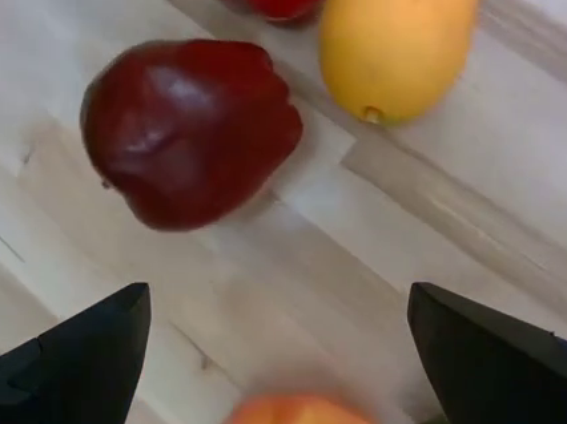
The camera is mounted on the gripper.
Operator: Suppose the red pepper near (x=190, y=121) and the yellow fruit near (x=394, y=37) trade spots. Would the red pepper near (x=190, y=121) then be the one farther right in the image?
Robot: Yes.
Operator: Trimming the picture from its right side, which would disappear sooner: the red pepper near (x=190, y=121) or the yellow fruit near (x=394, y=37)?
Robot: The yellow fruit.
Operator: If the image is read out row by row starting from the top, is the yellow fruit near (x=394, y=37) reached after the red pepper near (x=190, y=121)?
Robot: No.
